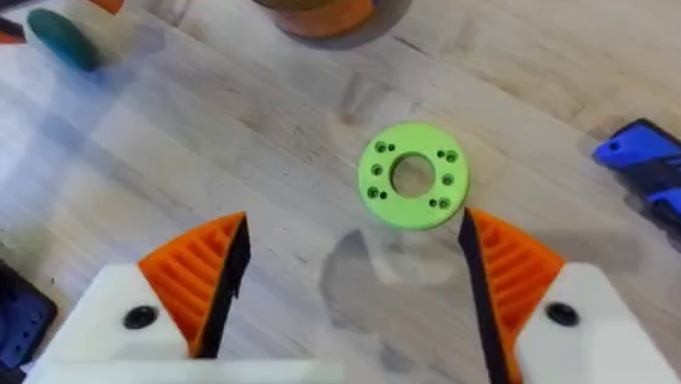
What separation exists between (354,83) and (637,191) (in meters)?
0.24

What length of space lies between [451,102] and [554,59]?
0.295 feet

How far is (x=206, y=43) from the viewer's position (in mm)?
424

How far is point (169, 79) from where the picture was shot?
0.43 meters

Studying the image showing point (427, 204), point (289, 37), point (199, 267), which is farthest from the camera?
point (289, 37)

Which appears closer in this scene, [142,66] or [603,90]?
[603,90]

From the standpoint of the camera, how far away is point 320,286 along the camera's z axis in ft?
1.25

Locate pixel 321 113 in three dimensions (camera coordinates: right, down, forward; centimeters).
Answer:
(-1.7, -7.1, 39.5)

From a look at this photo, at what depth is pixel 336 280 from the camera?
1.239 feet

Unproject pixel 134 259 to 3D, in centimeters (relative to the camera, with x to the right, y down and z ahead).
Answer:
(-19.5, 6.4, 41.7)

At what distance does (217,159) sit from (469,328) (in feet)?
0.87

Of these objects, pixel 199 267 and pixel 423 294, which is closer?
pixel 199 267

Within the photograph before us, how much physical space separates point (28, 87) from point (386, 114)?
1.231 ft

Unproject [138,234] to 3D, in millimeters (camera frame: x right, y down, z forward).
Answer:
(-192, 41, 418)

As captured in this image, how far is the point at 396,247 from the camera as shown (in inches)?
14.59

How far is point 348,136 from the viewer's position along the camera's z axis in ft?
1.27

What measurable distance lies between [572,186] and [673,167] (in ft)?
0.22

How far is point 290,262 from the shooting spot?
1.269 ft

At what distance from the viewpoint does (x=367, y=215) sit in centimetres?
37.8

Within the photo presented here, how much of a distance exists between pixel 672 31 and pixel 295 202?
0.34 metres

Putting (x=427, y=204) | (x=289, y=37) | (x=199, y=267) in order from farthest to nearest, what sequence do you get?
(x=289, y=37), (x=427, y=204), (x=199, y=267)

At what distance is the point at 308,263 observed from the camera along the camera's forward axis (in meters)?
0.38

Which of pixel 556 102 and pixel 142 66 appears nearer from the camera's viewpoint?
pixel 556 102
